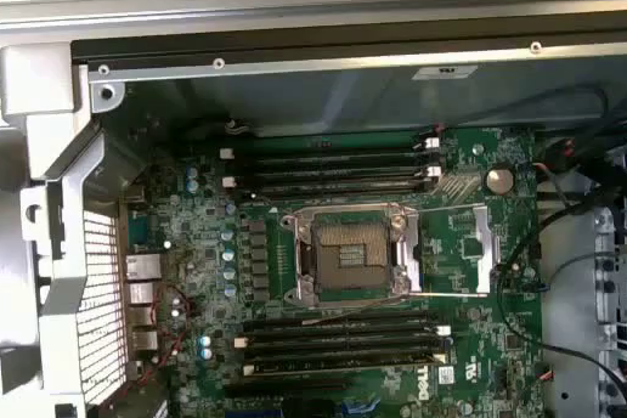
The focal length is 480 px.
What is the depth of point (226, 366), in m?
0.362
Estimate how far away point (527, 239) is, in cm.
33.0
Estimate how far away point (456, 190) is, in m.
0.357
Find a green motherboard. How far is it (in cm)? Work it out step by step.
Location: (232, 255)
Opposite edges: (152, 317), (496, 306)
Size in pixels = sqrt((496 - 152)^2 + (317 - 306)^2) = 344 px
Actual size: about 25.8 cm
Distance from the camera = focal length * actual size / size in pixels = 480 * 25.8 / 344 = 36.0 cm
